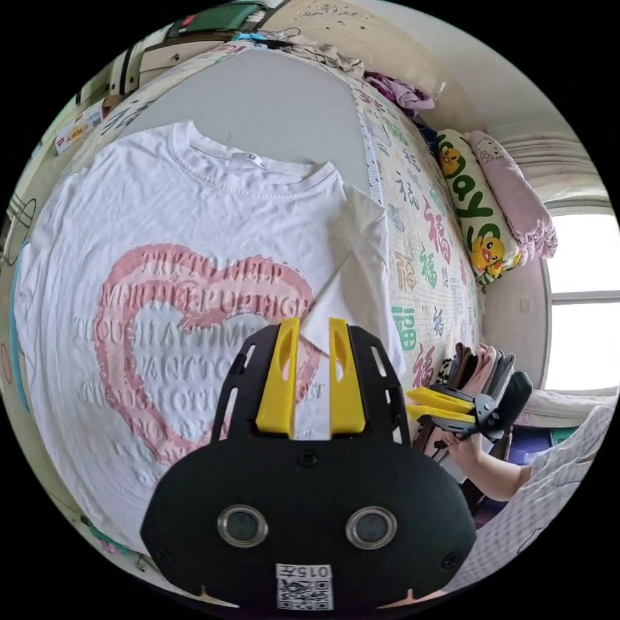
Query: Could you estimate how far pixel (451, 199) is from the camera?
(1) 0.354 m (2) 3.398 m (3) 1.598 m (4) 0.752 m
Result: 4
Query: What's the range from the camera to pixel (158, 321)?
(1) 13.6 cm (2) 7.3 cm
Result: 1
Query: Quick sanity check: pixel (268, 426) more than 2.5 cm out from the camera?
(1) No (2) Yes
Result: 2
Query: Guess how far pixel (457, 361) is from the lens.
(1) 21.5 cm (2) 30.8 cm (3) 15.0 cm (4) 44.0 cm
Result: 4
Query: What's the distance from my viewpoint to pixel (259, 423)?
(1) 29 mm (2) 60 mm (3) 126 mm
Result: 2
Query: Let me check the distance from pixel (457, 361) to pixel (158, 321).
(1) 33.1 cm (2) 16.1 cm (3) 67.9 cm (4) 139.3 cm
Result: 3
